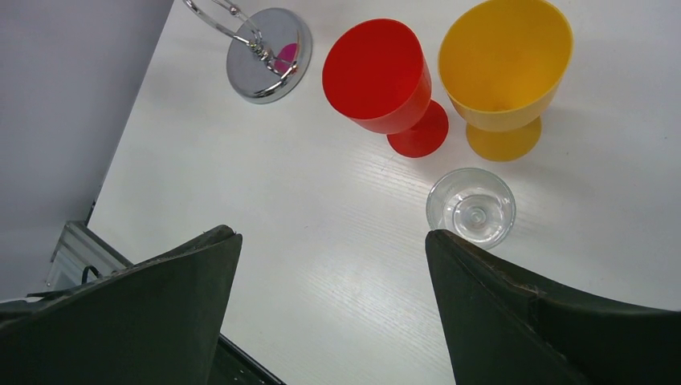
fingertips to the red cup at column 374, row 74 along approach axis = 20.2cm
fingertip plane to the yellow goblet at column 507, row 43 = 17.8cm
